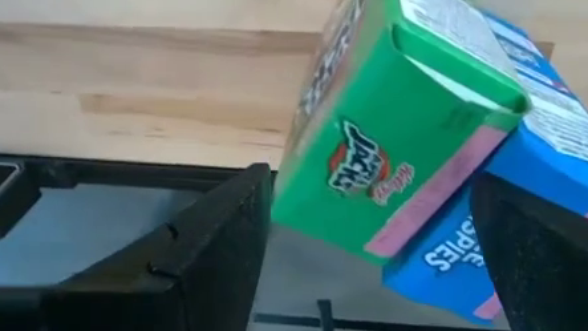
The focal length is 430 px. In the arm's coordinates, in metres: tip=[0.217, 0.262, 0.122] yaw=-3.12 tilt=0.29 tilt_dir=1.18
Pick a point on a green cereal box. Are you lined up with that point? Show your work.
Green cereal box: at (413, 101)
Where the gripper would land: (372, 174)
Offset right in the image ≈ 0.008 m
Offset up in the image ≈ 0.022 m
Image right, in the arm's axes = (cos(yaw), sin(yaw)) = (cos(-3.12), sin(-3.12)) = (-1.000, -0.022)
Image up, in the arm's axes = (-sin(yaw), cos(yaw)) = (0.022, -1.000)
Move = offset right × image right + offset up × image up = 0.008 × (-1.000, -0.022) + 0.022 × (0.022, -1.000) = (-0.008, -0.022) m
Goal = tip + move = (0.217, 0.262) + (-0.008, -0.022) = (0.209, 0.240) m
Length of the move = √((-0.008)² + (-0.022)²) = 0.023 m
Lined up (within 0.02 m)? 0.023 ≥ 0.02, so no
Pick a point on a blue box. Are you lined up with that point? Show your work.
Blue box: at (558, 157)
Where the gripper would land: (372, 174)
Offset right in the image ≈ 0.046 m
Offset up in the image ≈ 0.008 m
Image right, in the arm's axes = (cos(yaw), sin(yaw)) = (cos(-3.12), sin(-3.12)) = (-1.000, -0.022)
Image up, in the arm's axes = (-sin(yaw), cos(yaw)) = (0.022, -1.000)
Move = offset right × image right + offset up × image up = 0.046 × (-1.000, -0.022) + 0.008 × (0.022, -1.000) = (-0.046, -0.009) m
Goal = tip + move = (0.217, 0.262) + (-0.046, -0.009) = (0.171, 0.253) m
Length of the move = √((-0.046)² + (-0.009)²) = 0.047 m
Lined up (within 0.02 m)? 0.047 ≥ 0.02, so no
